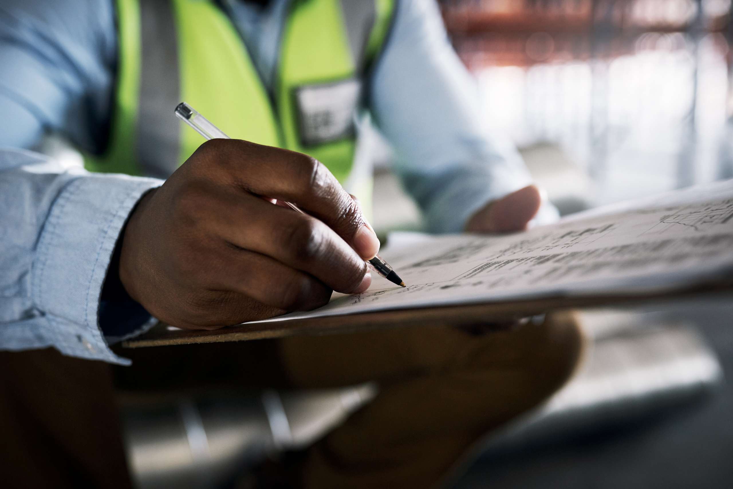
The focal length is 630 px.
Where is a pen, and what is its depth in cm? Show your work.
Pixel: (219, 135)
Opposite edges: (177, 106), (404, 286)
Size in the image = √((404 − 177)² + (286 − 106)²) = 290 px
Real size ≈ 14.0 cm
Depth = focal length × real size ÷ size in the image = 630 × 14.0 ÷ 290 = 30.4 cm
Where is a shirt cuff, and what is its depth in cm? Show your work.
Pixel: (83, 259)
Opposite edges: (64, 353), (99, 174)
Size in the image = √((99 − 64)² + (353 − 174)²) = 182 px
Real size ≈ 9.0 cm
Depth = focal length × real size ÷ size in the image = 630 × 9.0 ÷ 182 = 31.2 cm
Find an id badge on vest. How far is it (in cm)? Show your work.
Pixel: (327, 110)
Opposite edges: (300, 143), (357, 80)
Size in the image = √((357 − 300)² + (143 − 80)²) = 85 px
Real size ≈ 8.8 cm
Depth = focal length × real size ÷ size in the image = 630 × 8.8 ÷ 85 = 65.2 cm
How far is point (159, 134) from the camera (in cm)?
57.8
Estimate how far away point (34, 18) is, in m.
0.500
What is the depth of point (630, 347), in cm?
93.8
